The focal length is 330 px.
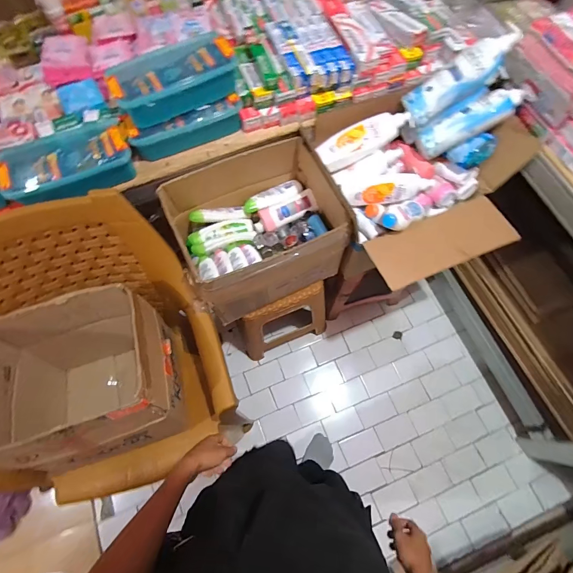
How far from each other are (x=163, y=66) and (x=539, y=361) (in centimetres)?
132.5

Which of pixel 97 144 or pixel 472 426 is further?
pixel 472 426

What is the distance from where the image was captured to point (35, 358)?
87.6cm

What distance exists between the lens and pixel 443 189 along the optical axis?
89.0 cm

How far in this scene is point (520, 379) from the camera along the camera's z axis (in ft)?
3.811

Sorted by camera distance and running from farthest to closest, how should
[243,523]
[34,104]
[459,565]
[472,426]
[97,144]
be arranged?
[472,426] > [459,565] > [34,104] > [97,144] > [243,523]

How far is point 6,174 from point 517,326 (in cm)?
144.9

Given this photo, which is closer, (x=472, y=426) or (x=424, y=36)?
(x=424, y=36)

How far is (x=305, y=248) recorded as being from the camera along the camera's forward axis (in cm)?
75.8

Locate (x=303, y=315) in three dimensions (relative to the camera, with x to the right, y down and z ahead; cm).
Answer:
(7.2, 12.2, 137.5)

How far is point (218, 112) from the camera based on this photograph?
29.80 inches

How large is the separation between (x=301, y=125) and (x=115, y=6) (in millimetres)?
551

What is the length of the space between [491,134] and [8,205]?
1109mm

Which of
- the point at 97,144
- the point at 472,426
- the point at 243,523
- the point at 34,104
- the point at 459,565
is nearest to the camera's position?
the point at 243,523

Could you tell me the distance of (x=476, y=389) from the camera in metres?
1.298

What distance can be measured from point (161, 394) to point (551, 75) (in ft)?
3.482

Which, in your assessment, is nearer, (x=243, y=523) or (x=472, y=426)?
(x=243, y=523)

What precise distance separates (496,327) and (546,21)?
0.888 m

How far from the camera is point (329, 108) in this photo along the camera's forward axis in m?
0.823

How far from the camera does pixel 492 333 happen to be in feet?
4.027

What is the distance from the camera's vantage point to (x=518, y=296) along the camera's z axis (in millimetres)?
1076

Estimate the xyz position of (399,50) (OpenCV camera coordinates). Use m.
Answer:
(0.268, -0.558, 0.794)

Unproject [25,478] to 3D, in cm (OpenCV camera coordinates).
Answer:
(-64.6, 47.5, 81.9)
